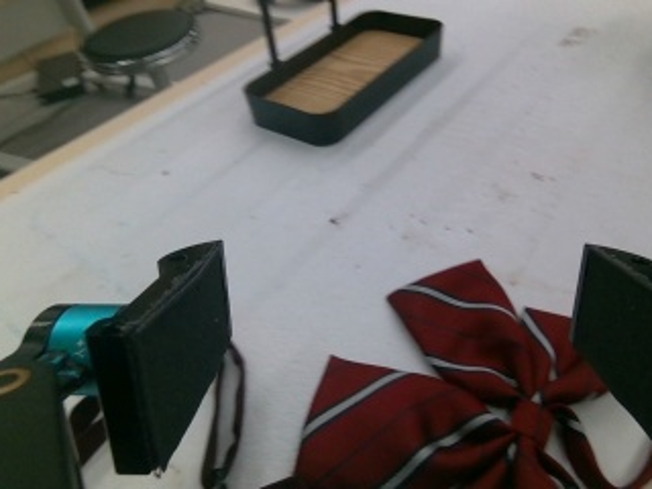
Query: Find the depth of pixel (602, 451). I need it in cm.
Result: 17.7 centimetres
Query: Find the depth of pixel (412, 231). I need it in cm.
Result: 28.1 centimetres
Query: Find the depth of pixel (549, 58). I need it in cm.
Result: 41.2 centimetres
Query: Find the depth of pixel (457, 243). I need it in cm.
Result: 26.9 centimetres
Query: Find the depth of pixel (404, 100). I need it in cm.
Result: 39.1 centimetres
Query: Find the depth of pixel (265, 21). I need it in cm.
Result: 37.6 centimetres
